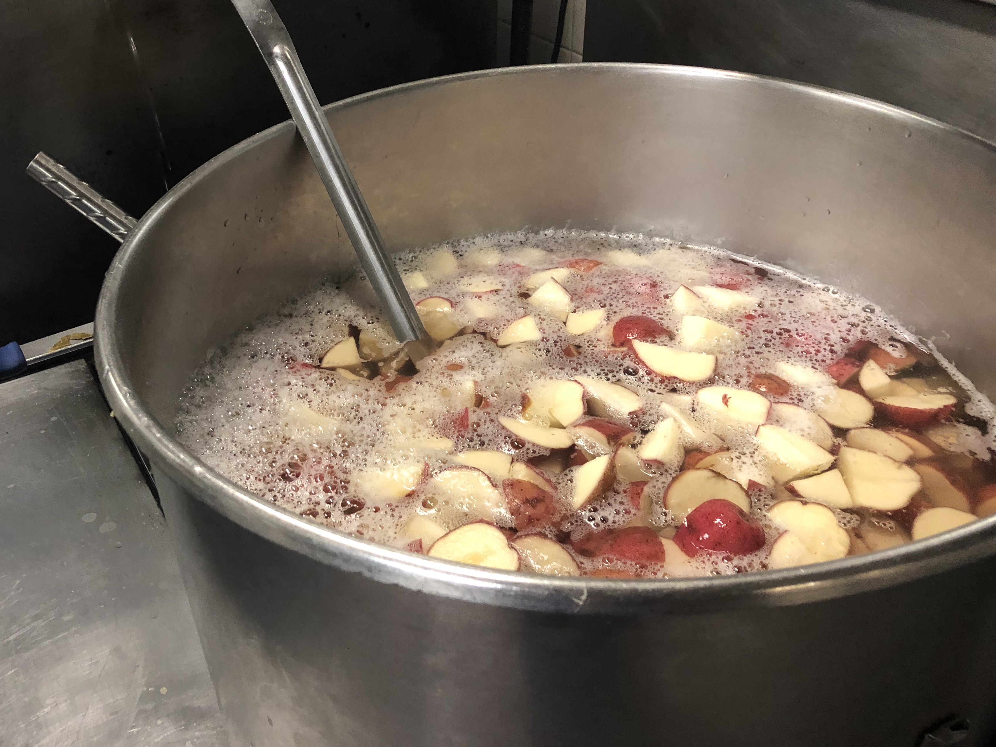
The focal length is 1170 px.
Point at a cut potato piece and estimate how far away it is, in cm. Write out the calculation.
Position in the image: (476, 547)
Edge pixels: (433, 542), (517, 553)
Apparent size = √((517 - 433)² + (553 - 542)²) = 85 px
Physical size ≈ 4.5 cm
Distance from the camera = focal length · physical size / apparent size = 1170 · 4.5 / 85 = 61.9 cm
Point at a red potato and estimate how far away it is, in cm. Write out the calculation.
Position in the image: (623, 545)
Edge pixels: (571, 542), (664, 547)
Apparent size = √((664 - 571)² + (547 - 542)²) = 93 px
Physical size ≈ 5.3 cm
Distance from the camera = focal length · physical size / apparent size = 1170 · 5.3 / 93 = 66.7 cm
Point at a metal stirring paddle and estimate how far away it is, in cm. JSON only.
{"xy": [323, 148], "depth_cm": 78.2}
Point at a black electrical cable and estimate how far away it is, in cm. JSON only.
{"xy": [564, 5], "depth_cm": 120.6}
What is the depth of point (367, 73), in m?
1.018
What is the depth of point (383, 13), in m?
0.992
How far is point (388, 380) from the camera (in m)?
0.814
